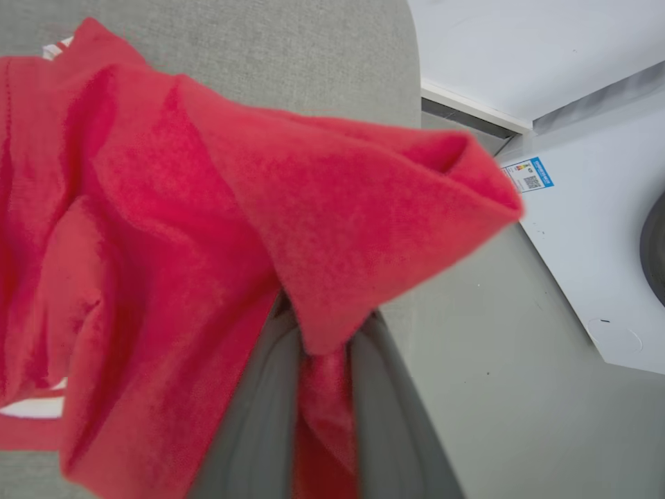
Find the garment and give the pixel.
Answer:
(156, 229)

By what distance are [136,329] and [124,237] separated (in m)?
0.037

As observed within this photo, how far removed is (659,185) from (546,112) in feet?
0.849

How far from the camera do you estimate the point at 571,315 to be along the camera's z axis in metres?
1.030

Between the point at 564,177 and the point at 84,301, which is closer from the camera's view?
the point at 84,301

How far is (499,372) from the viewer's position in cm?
80.3

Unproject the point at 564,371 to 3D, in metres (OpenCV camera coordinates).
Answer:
(0.623, 0.329, 0.915)

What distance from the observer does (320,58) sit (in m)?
0.224

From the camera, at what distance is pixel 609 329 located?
0.936m

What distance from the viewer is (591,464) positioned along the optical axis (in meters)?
0.852

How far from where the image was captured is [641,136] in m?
0.583

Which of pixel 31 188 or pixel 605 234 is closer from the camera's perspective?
pixel 31 188

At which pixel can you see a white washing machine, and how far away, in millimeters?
(627, 229), 722 millimeters

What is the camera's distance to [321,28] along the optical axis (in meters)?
0.229

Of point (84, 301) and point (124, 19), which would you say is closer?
point (84, 301)

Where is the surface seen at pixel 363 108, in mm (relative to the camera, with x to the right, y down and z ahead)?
(21, -99, 236)

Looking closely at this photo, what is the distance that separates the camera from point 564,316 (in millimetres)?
1017

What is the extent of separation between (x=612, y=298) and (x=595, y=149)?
0.417 metres

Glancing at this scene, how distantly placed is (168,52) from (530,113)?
2.633 ft
